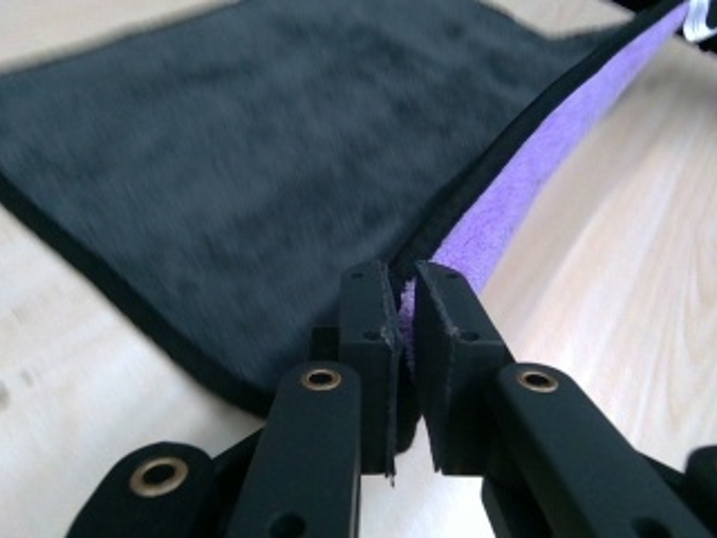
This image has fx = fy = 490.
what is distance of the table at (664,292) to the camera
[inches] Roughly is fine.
10 inches.
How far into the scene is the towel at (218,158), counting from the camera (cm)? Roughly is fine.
23 centimeters.
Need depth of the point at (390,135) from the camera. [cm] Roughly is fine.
27 centimeters.
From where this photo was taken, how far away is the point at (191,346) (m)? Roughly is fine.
0.18 meters.
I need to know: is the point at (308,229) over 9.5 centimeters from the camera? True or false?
True.
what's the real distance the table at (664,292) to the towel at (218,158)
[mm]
235 millimeters.
